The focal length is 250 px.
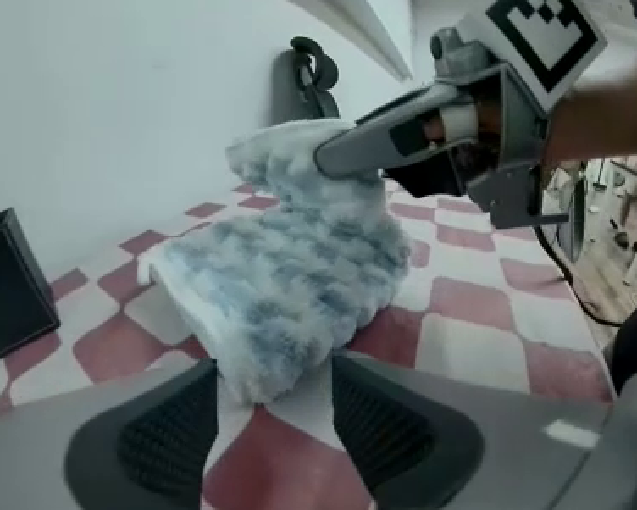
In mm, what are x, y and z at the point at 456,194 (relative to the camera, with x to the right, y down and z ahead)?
(116, -49, 201)

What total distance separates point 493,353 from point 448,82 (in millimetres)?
199

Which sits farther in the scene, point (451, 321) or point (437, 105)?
point (451, 321)

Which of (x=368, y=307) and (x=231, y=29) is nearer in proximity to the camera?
(x=368, y=307)

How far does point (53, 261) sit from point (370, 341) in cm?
44.7

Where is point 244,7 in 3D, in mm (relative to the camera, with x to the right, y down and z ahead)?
(-174, -665, 487)

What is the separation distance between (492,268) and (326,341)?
0.24m

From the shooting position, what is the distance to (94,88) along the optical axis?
0.844ft

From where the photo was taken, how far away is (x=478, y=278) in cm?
27.0

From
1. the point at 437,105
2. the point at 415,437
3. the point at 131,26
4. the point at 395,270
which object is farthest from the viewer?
the point at 131,26

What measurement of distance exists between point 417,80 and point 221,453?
4979mm

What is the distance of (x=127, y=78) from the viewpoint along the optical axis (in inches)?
11.93

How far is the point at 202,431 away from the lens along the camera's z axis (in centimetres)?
7.5

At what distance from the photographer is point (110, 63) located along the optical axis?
266 mm

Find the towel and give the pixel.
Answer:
[288,268]

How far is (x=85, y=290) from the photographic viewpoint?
231 mm

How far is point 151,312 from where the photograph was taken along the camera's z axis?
216 millimetres

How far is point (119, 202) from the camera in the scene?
35.5cm
